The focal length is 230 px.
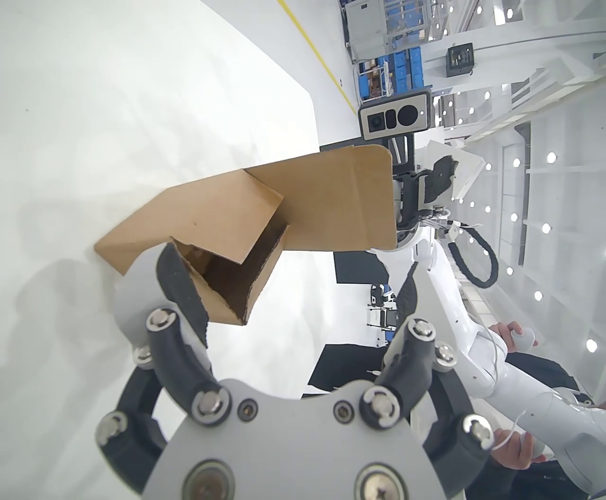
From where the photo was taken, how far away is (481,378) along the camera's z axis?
389 millimetres

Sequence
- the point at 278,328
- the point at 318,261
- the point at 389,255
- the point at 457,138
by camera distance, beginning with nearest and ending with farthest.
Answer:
the point at 389,255 → the point at 278,328 → the point at 318,261 → the point at 457,138

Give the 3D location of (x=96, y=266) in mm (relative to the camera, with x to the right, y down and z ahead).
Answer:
(-133, 9, 145)

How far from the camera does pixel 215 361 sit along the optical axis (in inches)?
9.26

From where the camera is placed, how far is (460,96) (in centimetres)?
584.2

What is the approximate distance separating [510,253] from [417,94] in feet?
24.716

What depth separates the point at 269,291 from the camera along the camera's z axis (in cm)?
34.2

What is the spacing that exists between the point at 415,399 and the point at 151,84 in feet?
0.898

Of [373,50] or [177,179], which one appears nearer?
[177,179]

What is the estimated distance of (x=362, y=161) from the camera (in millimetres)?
141

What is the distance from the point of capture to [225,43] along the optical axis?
0.269 meters

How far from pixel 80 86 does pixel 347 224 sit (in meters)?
0.209

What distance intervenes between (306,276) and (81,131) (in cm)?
39.3

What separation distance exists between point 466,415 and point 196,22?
376mm

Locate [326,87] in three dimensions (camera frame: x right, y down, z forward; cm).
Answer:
(45.8, -243.2, 324.4)

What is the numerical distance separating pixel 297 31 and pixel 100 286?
10.435 ft

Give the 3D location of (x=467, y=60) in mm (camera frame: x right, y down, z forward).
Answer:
(4071, -4574, 4891)

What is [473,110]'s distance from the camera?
5848 millimetres

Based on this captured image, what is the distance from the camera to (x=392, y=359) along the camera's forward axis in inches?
2.95

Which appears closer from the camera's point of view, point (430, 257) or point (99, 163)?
point (99, 163)

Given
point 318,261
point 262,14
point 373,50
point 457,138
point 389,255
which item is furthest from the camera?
point 457,138

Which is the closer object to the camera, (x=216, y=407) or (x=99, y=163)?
(x=216, y=407)

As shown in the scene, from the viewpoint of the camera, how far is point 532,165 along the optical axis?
15.840 ft
